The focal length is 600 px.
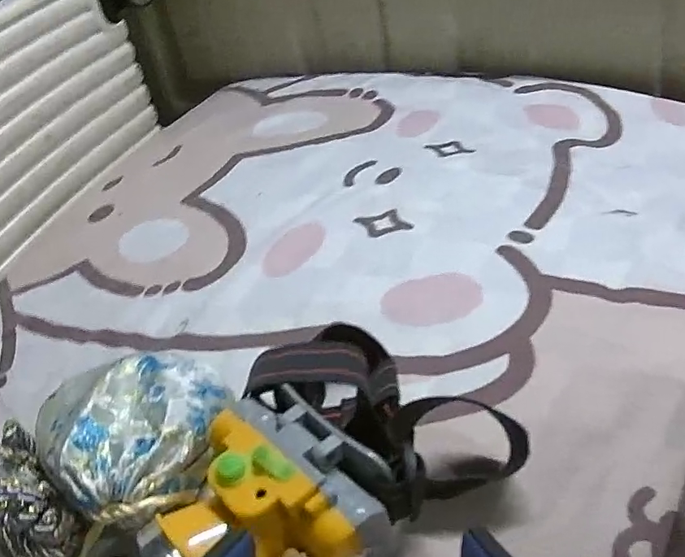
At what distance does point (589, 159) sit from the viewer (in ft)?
1.27

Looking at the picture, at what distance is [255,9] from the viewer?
59.1 cm

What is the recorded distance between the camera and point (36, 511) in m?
0.21

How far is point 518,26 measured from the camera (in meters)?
0.49

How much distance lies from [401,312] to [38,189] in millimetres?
365

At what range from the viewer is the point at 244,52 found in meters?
0.63

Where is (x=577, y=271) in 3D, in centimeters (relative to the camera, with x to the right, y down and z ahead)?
(12.3, -0.6, 30.2)

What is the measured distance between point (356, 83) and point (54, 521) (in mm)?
454

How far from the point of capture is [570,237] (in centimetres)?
32.5

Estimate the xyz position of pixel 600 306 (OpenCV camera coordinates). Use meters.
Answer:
(0.127, 0.010, 0.280)

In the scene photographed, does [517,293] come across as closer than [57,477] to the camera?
No

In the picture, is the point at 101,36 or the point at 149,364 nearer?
the point at 149,364

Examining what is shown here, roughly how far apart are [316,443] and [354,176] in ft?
0.84

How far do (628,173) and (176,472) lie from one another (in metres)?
0.33

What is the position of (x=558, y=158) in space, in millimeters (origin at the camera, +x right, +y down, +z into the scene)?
(146, -86, 393)

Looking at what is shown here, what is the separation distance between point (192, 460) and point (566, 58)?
461 mm

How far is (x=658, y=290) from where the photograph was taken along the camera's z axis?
28.2 cm

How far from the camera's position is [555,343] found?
0.875 ft

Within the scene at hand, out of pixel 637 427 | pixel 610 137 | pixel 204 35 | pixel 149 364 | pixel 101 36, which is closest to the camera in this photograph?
pixel 637 427

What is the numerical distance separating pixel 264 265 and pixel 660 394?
0.23m

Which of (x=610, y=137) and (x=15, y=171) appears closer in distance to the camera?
(x=610, y=137)

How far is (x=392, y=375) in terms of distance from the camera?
24.4 cm

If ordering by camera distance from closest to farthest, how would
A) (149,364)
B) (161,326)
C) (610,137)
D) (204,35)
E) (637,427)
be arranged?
(637,427), (149,364), (161,326), (610,137), (204,35)
